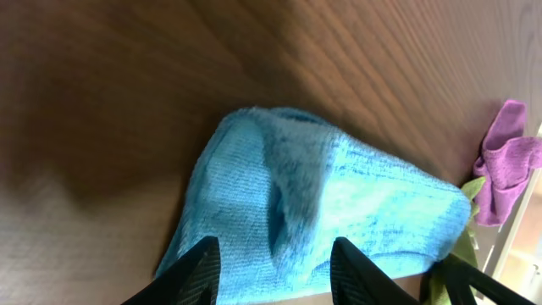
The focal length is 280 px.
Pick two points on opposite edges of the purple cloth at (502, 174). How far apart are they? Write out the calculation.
Physical span ≈ 16.9 cm
Opposite edges: (479, 224), (523, 130)
Span in the image = √((523 − 479)² + (224 − 130)²) = 104 px
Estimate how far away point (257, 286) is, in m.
0.14
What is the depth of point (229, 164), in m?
0.12
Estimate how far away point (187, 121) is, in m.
0.11
